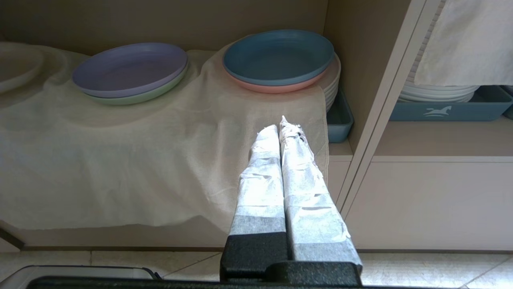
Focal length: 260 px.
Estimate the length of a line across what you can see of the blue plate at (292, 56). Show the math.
Real size ≈ 19.0 cm
Endpoints: (223, 61), (333, 54)
Size in the image = √((333 − 223)² + (61 − 54)²) = 110 px
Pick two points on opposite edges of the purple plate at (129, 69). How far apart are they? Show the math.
Real size ≈ 18.8 cm
Endpoints: (73, 81), (187, 58)
Size in the image = √((187 − 73)² + (81 − 58)²) = 116 px
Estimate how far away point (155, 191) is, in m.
0.45
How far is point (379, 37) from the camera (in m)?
0.33
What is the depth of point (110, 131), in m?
0.38
